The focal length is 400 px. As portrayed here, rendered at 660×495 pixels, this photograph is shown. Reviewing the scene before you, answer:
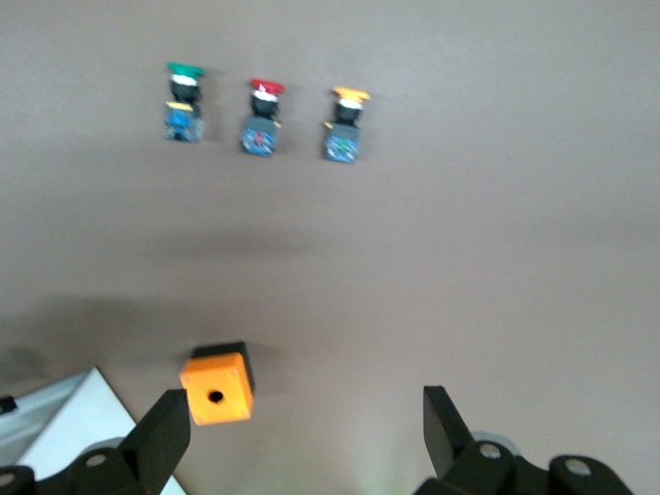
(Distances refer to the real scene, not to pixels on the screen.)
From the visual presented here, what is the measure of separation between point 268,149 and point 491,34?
0.277 m

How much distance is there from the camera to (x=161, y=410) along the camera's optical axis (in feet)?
0.428

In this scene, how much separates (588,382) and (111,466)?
0.687m

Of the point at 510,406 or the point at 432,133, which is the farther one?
the point at 510,406

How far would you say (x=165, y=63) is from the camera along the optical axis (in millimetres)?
432

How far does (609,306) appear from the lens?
0.560 meters

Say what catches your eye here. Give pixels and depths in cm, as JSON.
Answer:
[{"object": "orange box", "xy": [218, 387], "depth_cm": 50.0}]

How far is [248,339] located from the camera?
550mm

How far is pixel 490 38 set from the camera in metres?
0.439

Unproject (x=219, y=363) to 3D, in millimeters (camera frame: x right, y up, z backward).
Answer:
(-145, -146, -508)

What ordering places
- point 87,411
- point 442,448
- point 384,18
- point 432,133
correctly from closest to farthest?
point 442,448 < point 384,18 < point 432,133 < point 87,411

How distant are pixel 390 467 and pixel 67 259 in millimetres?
565

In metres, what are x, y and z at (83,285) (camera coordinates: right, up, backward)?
(-0.322, -0.047, -0.511)

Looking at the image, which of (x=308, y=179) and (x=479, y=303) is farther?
(x=479, y=303)

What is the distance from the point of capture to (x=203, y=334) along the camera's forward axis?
1.785ft

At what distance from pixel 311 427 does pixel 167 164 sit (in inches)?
16.87

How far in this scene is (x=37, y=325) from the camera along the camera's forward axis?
52.5 centimetres

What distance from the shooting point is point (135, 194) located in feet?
1.567
